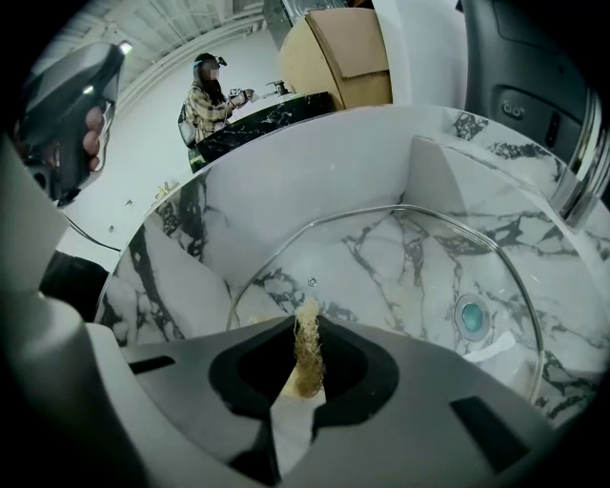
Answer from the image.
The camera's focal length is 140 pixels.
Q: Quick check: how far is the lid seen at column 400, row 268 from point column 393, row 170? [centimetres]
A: 13.3 centimeters.
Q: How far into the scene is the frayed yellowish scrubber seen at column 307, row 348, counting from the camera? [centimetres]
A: 9.7 centimeters.
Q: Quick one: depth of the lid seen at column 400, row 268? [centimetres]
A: 17.1 centimeters.
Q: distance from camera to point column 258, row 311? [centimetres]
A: 18.1 centimeters.
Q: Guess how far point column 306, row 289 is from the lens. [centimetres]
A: 18.6 centimeters.
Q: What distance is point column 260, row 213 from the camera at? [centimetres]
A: 14.6 centimeters.
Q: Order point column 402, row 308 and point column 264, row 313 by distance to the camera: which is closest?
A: Point column 402, row 308.
